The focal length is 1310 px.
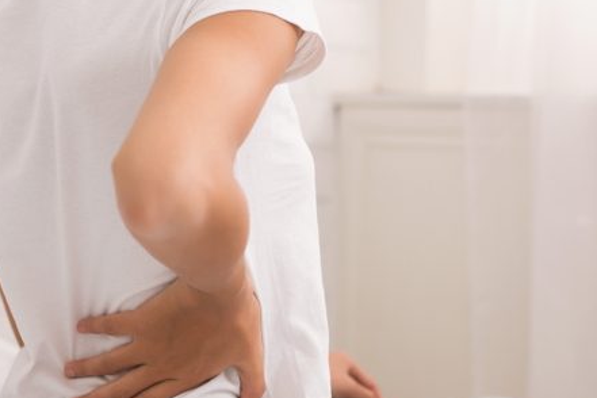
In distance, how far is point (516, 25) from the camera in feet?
7.11

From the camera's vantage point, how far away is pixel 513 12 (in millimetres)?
2166

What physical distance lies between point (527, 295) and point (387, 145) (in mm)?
538

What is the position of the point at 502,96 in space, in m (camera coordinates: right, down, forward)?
(0.34, -0.17, 2.15)

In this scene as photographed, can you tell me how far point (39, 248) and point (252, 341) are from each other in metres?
0.17

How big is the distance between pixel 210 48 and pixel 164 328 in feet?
0.79

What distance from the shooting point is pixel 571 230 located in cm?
200

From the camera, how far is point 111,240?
0.91 m

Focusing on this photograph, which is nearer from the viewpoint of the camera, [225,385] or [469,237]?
[225,385]

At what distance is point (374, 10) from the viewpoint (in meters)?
2.71

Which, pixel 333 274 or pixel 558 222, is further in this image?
pixel 333 274

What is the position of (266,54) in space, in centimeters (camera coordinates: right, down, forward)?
(-2, -9, 78)

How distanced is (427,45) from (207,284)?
1876 millimetres

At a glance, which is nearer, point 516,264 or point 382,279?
point 516,264

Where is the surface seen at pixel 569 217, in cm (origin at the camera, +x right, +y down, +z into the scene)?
(42, 3, 201)

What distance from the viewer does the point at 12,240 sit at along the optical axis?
0.95 m

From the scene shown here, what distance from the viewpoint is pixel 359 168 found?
8.62 ft

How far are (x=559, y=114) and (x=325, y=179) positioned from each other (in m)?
0.76

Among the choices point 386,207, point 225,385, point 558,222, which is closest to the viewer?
point 225,385

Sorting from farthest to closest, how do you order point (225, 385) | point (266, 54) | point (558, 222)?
point (558, 222) → point (225, 385) → point (266, 54)

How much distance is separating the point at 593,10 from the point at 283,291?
120 centimetres

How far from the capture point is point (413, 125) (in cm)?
250

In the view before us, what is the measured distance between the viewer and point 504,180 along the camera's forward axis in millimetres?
2158
